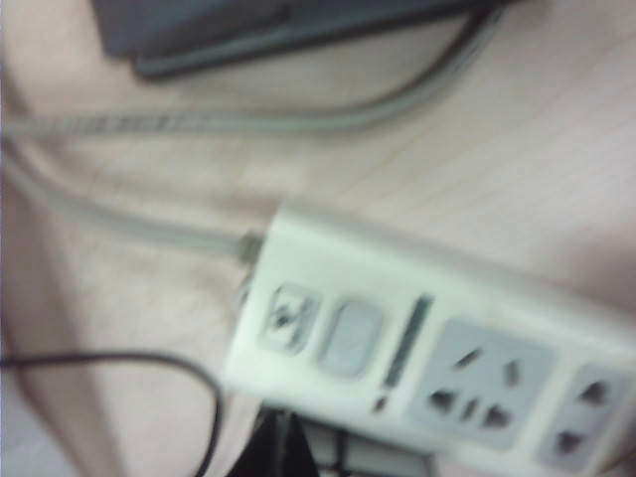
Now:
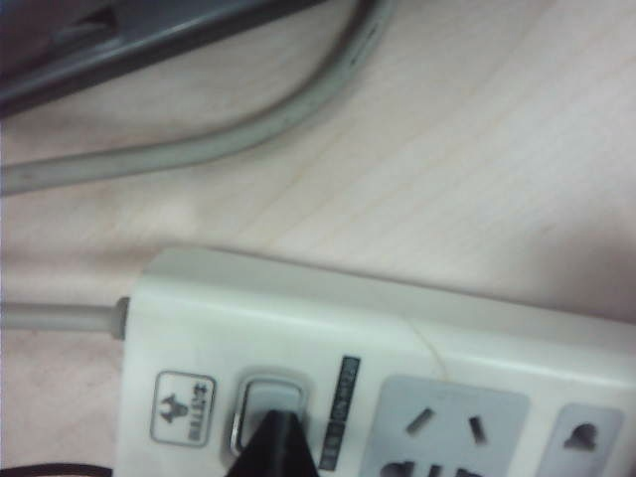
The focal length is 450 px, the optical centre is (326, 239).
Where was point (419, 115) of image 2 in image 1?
[497, 120]
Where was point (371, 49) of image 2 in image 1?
[467, 63]
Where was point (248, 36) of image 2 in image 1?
[374, 42]
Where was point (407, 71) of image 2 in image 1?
[493, 84]
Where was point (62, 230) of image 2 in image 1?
[200, 174]
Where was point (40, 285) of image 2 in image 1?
[173, 217]
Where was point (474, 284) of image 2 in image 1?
[522, 267]
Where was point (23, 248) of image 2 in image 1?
[167, 185]
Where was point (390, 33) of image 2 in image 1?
[483, 53]
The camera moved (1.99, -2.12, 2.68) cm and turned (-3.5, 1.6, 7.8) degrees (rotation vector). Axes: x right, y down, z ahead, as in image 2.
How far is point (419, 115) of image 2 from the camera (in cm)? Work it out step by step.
Same point in image 1: (497, 120)
Lens distortion: small
Corrected for the turn = (497, 120) rotated by (3.5, -1.6, -7.8) degrees = (466, 70)
Shift in x = 466 − 419 = 47 px
Pixels from centre = 466 − 326 = 140 px
Depth = (focal length × move right − pixels from centre × move ahead) ÷ shift = (450 × 1.99 − 140 × 2.68) ÷ 47 = (895.5 − 375.2) ÷ 47 = 520.3 ÷ 47 = 11.1 cm
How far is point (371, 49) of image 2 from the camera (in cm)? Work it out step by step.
Same point in image 1: (467, 63)
Lens distortion: small
Corrected for the turn = (467, 63) rotated by (3.5, -1.6, -7.8) degrees = (430, 15)
Shift in x = 430 − 371 = 59 px
Pixels from centre = 430 − 326 = 104 px
Depth = (focal length × move right − pixels from centre × move ahead) ÷ shift = (450 × 1.99 − 104 × 2.68) ÷ 59 = (895.5 − 278.72) ÷ 59 = 616.78 ÷ 59 = 10.5 cm
